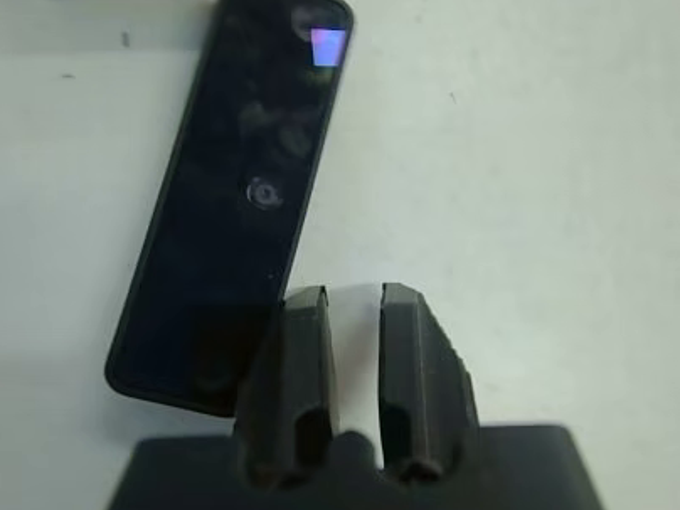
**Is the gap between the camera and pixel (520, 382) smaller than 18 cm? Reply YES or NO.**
YES

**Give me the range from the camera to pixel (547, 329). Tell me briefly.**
Pixel (547, 329) has a depth from the camera of 13.1 cm.

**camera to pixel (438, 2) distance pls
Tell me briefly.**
In this image, the depth of pixel (438, 2) is roughly 14.0 cm.

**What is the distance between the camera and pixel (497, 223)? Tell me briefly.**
The camera sees pixel (497, 223) at a depth of 13.3 cm.

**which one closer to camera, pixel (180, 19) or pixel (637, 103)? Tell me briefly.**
In the depth comparison of pixel (180, 19) and pixel (637, 103), the closer one is pixel (180, 19).

